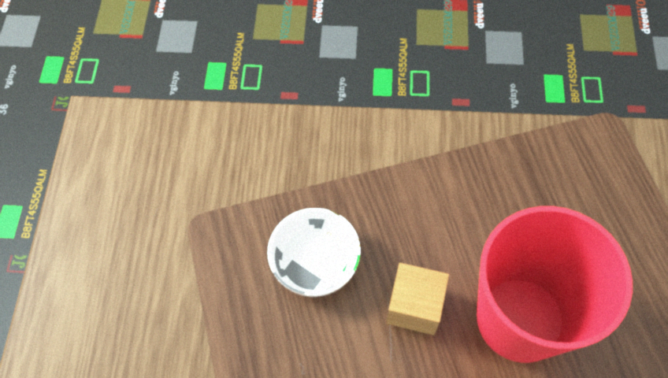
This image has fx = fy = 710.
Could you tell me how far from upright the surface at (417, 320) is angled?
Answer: About 1°
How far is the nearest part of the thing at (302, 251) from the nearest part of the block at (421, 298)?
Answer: About 26 mm
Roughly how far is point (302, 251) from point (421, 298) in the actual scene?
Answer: About 90 mm
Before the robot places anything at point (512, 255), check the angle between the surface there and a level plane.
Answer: About 82°
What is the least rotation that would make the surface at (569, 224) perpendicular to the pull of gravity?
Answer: About 82°
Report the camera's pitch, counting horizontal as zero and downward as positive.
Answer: About 64°
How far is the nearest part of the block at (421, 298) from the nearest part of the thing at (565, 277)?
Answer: About 20 mm
